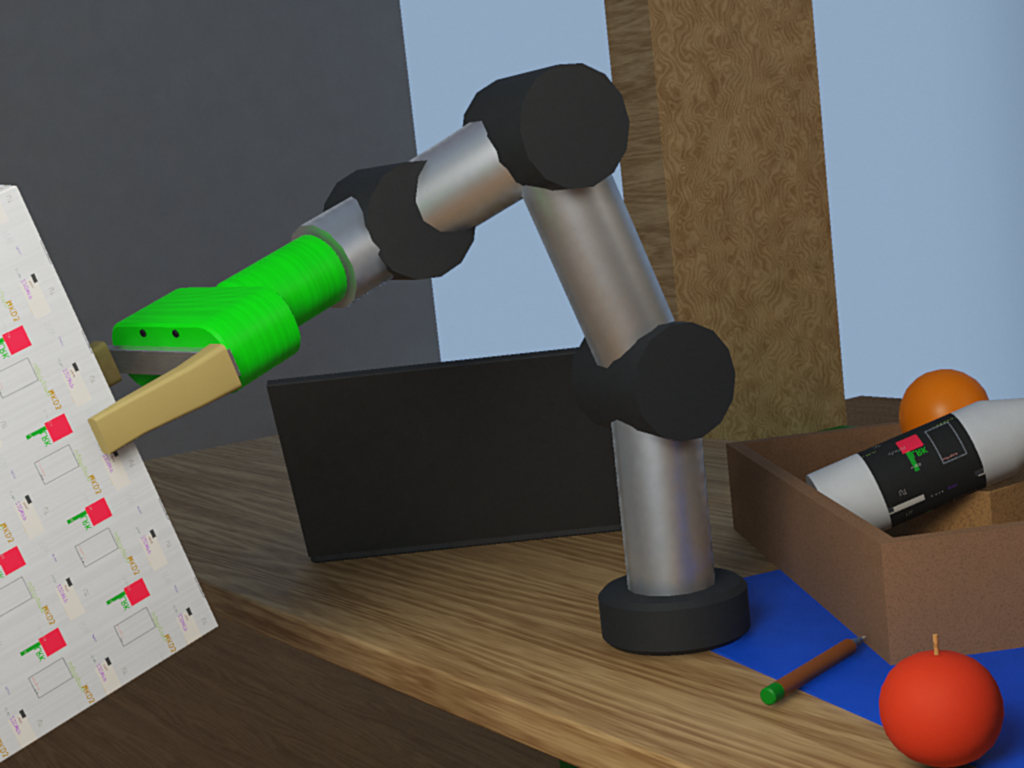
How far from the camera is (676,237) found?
2350 mm

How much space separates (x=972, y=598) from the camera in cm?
94.2

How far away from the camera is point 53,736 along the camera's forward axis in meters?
3.575

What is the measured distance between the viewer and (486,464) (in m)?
1.330

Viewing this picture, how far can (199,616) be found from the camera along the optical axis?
877 millimetres

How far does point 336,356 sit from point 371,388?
475.7 cm

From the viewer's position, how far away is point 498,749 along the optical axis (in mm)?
3182

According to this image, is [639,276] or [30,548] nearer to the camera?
[30,548]

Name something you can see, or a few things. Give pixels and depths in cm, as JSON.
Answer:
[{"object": "laptop", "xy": [444, 456], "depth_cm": 132.2}]

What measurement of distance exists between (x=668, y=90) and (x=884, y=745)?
5.358 ft

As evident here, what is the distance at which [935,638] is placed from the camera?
77.9 cm

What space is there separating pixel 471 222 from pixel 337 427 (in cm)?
34.8

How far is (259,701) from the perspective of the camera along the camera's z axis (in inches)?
144.36

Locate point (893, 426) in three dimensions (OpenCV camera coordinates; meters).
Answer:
(0.324, 0.036, 1.329)

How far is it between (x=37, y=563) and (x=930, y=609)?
0.517m

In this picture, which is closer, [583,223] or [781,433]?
[583,223]

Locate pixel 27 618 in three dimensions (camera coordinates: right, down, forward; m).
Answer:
(-0.254, 0.123, 0.820)

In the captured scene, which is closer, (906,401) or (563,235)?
(563,235)
